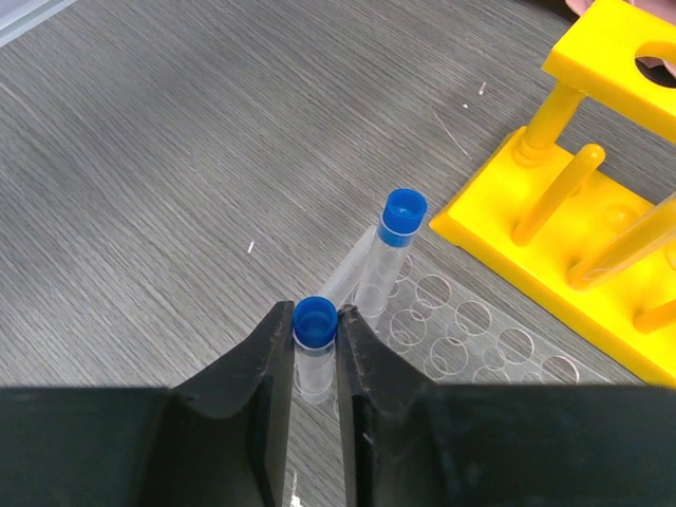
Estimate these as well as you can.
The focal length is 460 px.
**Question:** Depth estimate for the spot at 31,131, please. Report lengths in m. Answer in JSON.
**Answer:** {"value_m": 0.257}

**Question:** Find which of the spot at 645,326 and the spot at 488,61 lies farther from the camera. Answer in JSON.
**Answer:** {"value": "spot at 488,61"}

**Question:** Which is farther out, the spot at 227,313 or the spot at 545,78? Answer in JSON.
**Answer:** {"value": "spot at 545,78"}

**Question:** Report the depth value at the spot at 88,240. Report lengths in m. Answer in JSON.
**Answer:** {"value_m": 0.230}

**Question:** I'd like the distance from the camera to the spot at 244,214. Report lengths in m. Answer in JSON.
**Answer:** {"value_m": 0.238}

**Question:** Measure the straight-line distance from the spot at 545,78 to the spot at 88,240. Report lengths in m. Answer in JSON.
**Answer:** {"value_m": 0.276}

